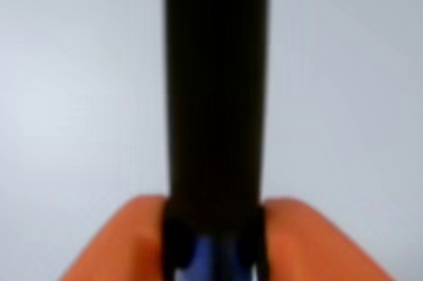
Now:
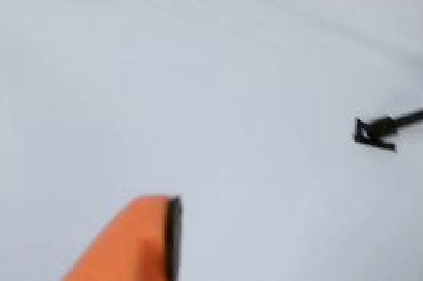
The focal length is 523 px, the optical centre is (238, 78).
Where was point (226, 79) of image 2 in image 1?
[366, 18]
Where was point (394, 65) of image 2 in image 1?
out of view
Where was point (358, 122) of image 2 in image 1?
out of view
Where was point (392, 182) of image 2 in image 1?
out of view
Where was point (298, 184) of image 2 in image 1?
out of view
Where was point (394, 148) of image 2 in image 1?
out of view
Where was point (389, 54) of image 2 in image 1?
out of view
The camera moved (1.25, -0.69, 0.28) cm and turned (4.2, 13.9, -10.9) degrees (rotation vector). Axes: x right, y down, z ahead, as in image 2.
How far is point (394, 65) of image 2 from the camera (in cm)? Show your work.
Match in image 1: out of view, so can't triangulate
Depth by eye ≈ 47.2 cm
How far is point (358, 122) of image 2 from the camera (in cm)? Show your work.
Match in image 1: out of view, so can't triangulate
Depth by eye ≈ 40.4 cm
